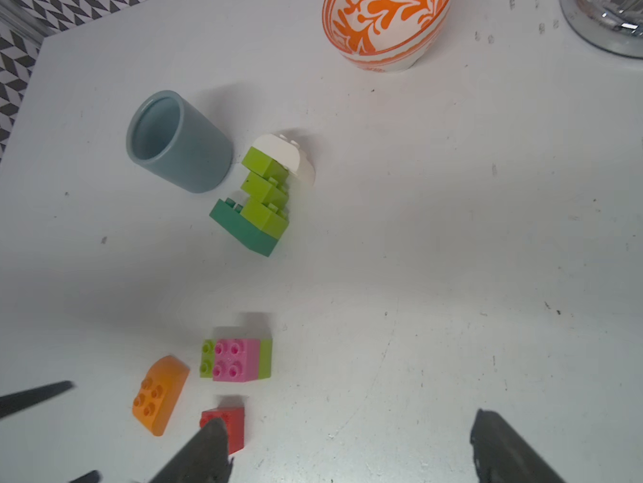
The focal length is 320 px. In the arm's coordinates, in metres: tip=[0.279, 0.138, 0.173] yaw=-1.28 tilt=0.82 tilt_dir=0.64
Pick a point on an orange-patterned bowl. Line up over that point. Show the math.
Orange-patterned bowl: at (387, 5)
Going straight down, the gripper lands at: (409, 382)
Offset right in the image ≈ 0.003 m
Offset up in the image ≈ 0.318 m
Image right, in the arm's axes = (cos(yaw), sin(yaw)) = (cos(-1.28), sin(-1.28)) = (0.287, -0.958)
Image up, in the arm's axes = (-sin(yaw), cos(yaw)) = (0.958, 0.287)
Move = offset right × image right + offset up × image up = 0.003 × (0.287, -0.958) + 0.318 × (0.958, 0.287) = (0.306, 0.088) m
Target = tip + move = (0.279, 0.138) + (0.306, 0.088) = (0.585, 0.226) m
Distance to move = √(0.306² + 0.088²) = 0.318 m
Lined up before the move (within 0.02 m)? 0.318 ≥ 0.02, so no
